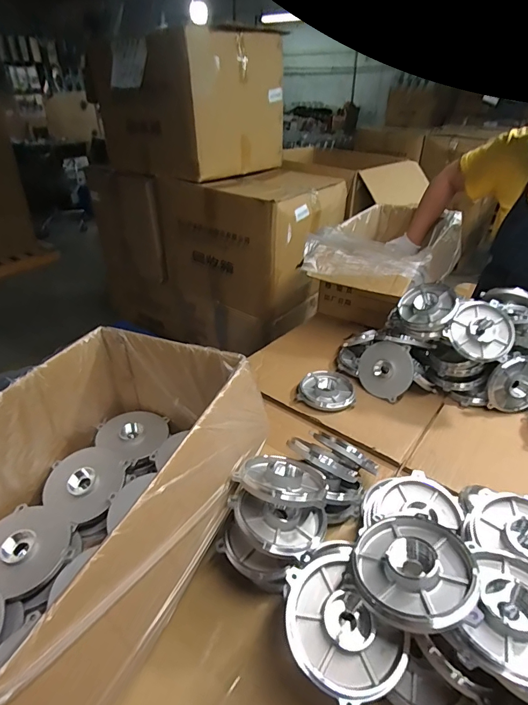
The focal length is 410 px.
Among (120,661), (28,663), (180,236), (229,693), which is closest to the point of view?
(28,663)

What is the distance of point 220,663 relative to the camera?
17.82 inches

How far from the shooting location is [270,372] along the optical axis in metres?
0.90

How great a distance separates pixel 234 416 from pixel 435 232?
0.87m

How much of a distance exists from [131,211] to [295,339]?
114.8cm

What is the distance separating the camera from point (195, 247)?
1616 mm

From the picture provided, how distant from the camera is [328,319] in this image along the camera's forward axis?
1.14 metres

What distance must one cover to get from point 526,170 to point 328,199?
2.266 ft

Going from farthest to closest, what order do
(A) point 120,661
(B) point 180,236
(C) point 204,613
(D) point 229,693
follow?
(B) point 180,236 > (C) point 204,613 > (D) point 229,693 > (A) point 120,661

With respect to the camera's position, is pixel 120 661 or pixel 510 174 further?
pixel 510 174

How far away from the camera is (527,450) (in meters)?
0.72

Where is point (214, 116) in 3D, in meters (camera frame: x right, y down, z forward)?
(-0.171, -0.821, 1.412)

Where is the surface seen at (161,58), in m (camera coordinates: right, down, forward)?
(-0.351, -1.001, 1.384)

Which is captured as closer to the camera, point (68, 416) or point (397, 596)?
point (397, 596)

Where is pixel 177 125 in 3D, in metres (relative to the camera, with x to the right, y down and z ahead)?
(-0.304, -0.796, 1.424)

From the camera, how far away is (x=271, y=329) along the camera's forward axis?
1.56 m

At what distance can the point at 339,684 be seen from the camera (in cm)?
35.4

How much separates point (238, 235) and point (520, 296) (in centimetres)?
89.3

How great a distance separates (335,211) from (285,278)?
0.37m

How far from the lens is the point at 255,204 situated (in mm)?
1317

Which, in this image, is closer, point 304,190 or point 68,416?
point 68,416

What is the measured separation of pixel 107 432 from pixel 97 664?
37.4cm

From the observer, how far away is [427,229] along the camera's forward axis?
1.23 metres
